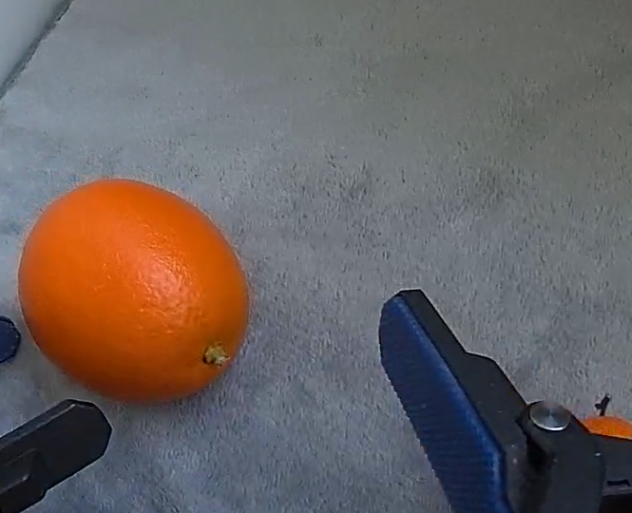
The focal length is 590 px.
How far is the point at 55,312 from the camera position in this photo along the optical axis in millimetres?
148

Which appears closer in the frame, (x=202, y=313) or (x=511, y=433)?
(x=511, y=433)

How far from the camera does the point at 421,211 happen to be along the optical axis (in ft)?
0.576

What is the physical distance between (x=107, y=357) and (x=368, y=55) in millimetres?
134

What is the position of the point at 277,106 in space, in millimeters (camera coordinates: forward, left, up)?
(204, 13, 53)

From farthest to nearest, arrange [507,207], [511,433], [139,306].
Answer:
[507,207]
[139,306]
[511,433]

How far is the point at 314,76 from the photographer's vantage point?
0.670 feet

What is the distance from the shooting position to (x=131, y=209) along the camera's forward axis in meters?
0.155

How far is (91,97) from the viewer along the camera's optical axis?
237 mm

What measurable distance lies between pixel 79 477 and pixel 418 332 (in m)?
0.129

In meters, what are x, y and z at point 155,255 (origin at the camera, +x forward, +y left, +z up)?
(0.149, 0.042, 0.000)

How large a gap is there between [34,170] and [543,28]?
0.701 ft

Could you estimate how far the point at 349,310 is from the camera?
17.2 cm

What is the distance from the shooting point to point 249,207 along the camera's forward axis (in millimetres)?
194

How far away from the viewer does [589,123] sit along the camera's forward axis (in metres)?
0.167

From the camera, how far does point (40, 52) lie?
0.262m

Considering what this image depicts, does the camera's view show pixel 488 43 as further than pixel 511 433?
Yes

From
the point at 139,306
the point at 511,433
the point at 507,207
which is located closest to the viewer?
the point at 511,433

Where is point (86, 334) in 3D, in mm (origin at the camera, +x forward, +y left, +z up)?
(145, 59, -22)

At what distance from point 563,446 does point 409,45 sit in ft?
0.509

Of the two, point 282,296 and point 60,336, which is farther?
point 282,296

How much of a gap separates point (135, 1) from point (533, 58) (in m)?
0.185

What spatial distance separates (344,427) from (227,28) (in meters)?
0.161
